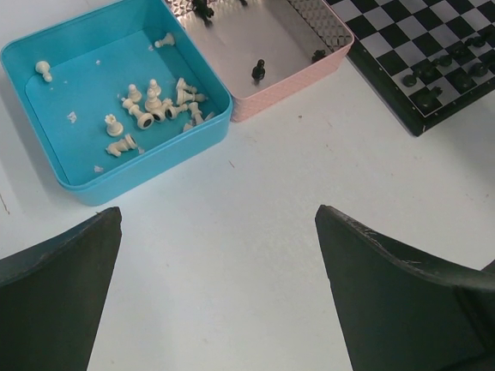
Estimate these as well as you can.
the blue tray @ (101, 51) offset left or right - left by 14.6cm
